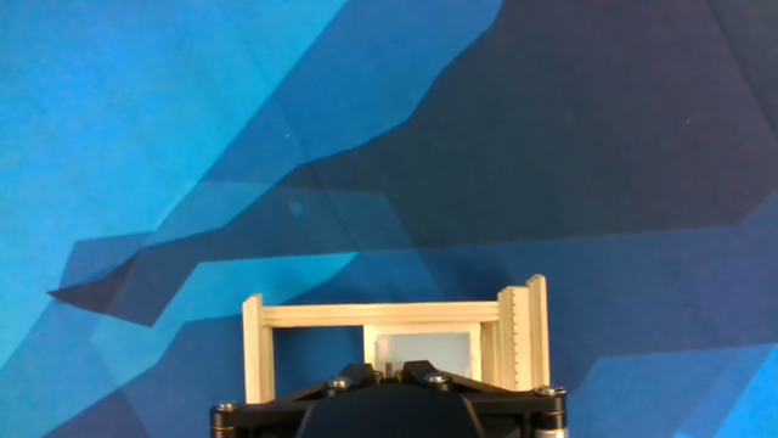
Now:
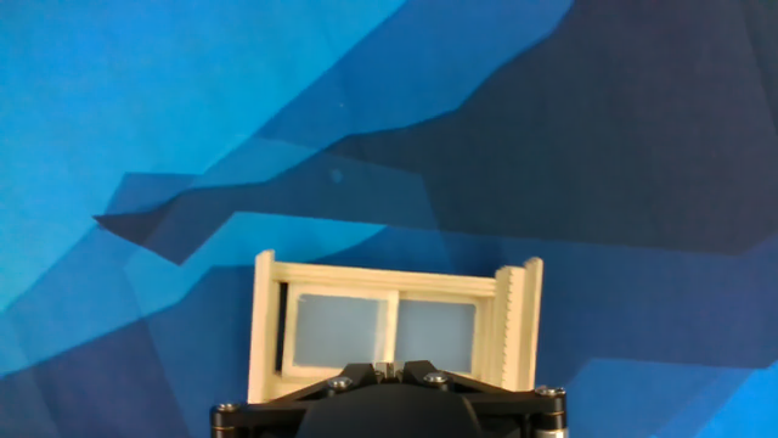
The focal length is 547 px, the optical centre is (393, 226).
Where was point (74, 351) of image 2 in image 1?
[54, 434]
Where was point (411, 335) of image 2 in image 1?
hidden
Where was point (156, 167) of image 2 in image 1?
[105, 230]
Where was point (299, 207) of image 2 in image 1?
[262, 247]
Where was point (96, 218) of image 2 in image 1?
[51, 293]
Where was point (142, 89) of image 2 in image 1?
[78, 151]
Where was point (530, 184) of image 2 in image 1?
[501, 184]
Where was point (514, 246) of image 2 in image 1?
[501, 255]
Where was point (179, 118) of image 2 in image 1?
[121, 175]
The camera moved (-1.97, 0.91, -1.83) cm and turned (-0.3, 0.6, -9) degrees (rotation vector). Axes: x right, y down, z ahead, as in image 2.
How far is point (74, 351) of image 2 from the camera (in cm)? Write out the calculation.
Same point in image 1: (54, 434)
Lens distortion: small
Without the rotation = (54, 434) rotated by (0.3, -0.6, 9) degrees = (18, 376)
Disparity in x = 18 − 74 = -56 px
Pixels from centre = 18 − 393 = -375 px
Depth = (focal length × move right − pixels from centre × move ahead) / disparity = (547 × (-1.97) − (-375) × (-1.83)) / (-56) = (-1077.59 − 686.25) / (-56) = -1763.84 / (-56) = 31.5 cm
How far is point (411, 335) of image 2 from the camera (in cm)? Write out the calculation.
Same point in image 1: hidden, so can't triangulate
Depth ≈ 30.4 cm
